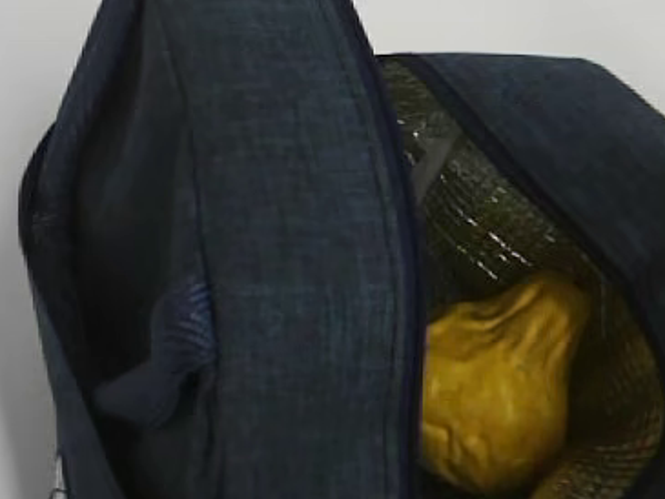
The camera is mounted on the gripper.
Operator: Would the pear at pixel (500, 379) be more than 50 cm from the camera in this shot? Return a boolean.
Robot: False
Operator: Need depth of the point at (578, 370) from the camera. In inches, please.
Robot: Roughly 13.3 in from the viewpoint.
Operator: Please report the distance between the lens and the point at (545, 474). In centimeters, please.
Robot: It's roughly 32.1 cm from the lens.
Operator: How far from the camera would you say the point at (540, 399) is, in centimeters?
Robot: The camera is 32.8 cm from the point at (540, 399).
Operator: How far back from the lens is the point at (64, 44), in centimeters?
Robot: It's roughly 44.8 cm from the lens.
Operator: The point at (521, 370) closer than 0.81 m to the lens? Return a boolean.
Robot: True
